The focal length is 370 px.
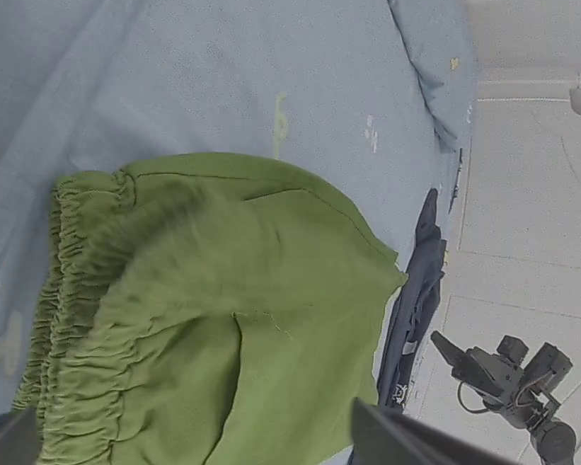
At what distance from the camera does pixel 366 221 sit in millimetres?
449

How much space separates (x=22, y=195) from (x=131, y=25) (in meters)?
0.09

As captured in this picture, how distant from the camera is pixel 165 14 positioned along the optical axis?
0.16 meters

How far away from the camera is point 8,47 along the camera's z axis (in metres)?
0.10

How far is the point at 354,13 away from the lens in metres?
0.37

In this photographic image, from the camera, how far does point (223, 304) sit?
0.552ft

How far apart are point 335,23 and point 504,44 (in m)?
1.41

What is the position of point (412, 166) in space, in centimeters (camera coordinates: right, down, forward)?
(21.4, -11.2, 63.8)

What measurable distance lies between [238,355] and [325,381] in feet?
0.60

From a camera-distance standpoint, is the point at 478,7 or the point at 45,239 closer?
the point at 45,239

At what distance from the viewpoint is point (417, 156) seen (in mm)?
668

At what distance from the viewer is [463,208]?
1129mm

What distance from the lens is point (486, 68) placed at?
125.8 cm

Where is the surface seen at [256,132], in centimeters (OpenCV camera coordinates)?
(-2.1, -6.6, 23.9)

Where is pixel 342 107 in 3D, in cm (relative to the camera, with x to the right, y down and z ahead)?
(5.4, -12.1, 35.8)

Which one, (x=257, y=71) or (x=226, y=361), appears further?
(x=257, y=71)

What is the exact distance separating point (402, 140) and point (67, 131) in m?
0.52

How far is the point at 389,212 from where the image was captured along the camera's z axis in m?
0.54

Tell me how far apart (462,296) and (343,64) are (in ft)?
2.90

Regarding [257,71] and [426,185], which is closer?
[257,71]

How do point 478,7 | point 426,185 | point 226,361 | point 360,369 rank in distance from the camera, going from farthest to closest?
point 478,7, point 426,185, point 360,369, point 226,361

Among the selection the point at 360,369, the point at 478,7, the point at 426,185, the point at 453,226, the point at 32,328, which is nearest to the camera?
the point at 32,328

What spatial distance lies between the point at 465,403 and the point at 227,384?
38.36 inches
